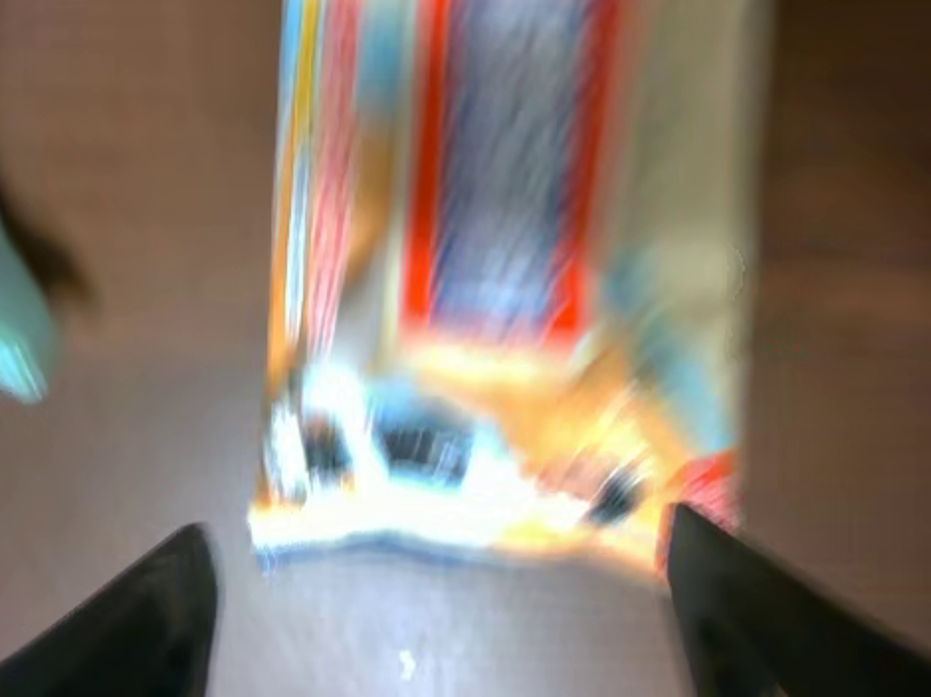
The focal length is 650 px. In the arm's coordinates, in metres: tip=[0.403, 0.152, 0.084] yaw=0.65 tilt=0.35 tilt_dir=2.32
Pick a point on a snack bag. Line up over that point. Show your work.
Snack bag: at (512, 268)
Going straight down, the gripper lands at: (437, 432)
Error right in the picture ≈ 0.021 m
Error up in the picture ≈ 0.047 m
Picture right, in the arm's axes = (cos(yaw), sin(yaw)) = (cos(0.65), sin(0.65)) = (0.796, 0.605)
Picture up, in the arm's axes = (-sin(yaw), cos(yaw)) = (-0.605, 0.796)
Move = error right × picture right + error up × picture up = 0.021 × (0.796, 0.605) + 0.047 × (-0.605, 0.796) = (-0.012, 0.050) m
Goal = tip + move = (0.403, 0.152) + (-0.012, 0.050) = (0.391, 0.202) m
Length of the move = √((-0.012)² + 0.050²) = 0.051 m
Lined up before moving (within 0.02 m)? 0.051 ≥ 0.02, so no
